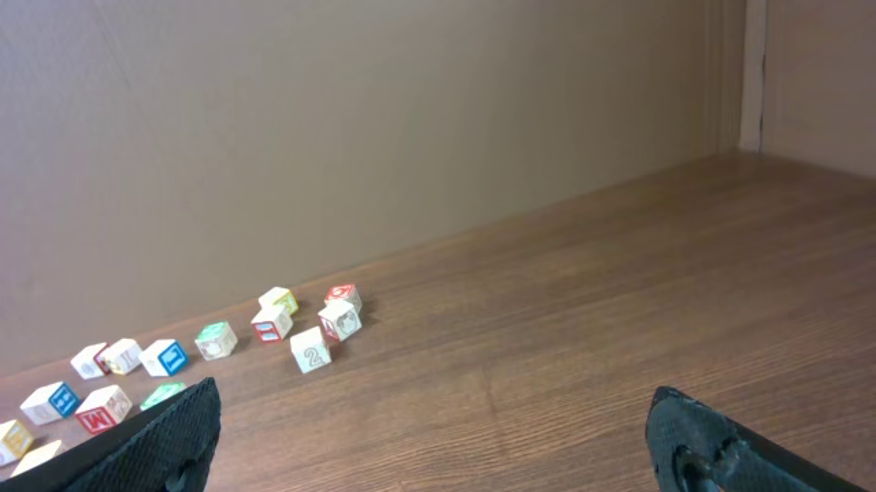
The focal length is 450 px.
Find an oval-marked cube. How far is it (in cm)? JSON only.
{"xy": [49, 403], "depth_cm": 47.1}
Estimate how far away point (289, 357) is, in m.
0.469
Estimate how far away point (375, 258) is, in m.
0.636
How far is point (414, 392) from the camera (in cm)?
37.3
